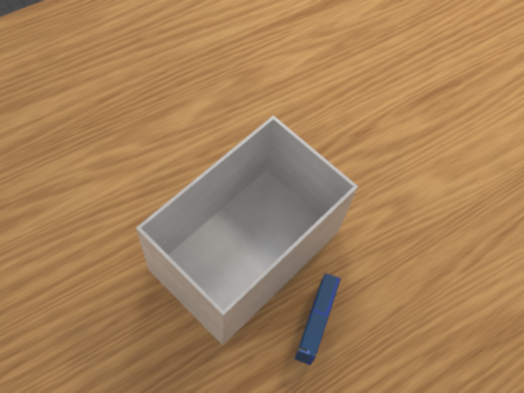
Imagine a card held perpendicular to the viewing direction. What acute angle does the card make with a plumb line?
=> 62 degrees
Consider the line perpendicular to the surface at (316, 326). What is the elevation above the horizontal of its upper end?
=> 90 degrees
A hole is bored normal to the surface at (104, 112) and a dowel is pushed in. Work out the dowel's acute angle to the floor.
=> 90 degrees
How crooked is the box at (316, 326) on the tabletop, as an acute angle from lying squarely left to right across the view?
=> 70 degrees
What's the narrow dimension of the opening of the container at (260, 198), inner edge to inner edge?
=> 73 mm
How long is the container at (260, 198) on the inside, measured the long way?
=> 118 mm
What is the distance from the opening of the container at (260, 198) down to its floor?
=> 71 mm
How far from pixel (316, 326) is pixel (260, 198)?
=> 114 mm
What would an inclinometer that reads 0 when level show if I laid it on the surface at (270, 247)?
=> 0 degrees
